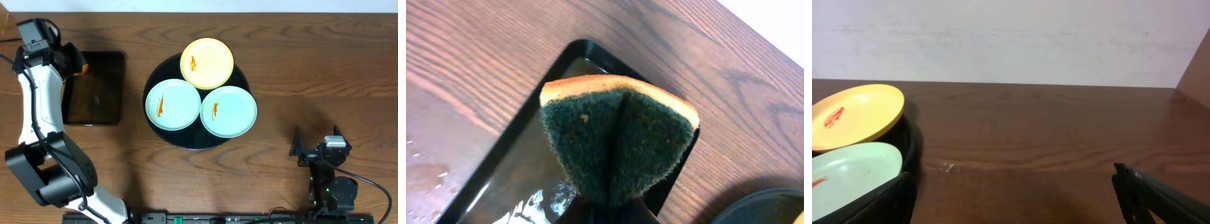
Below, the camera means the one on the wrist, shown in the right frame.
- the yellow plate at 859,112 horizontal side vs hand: Left
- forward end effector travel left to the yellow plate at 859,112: 11.5 inches
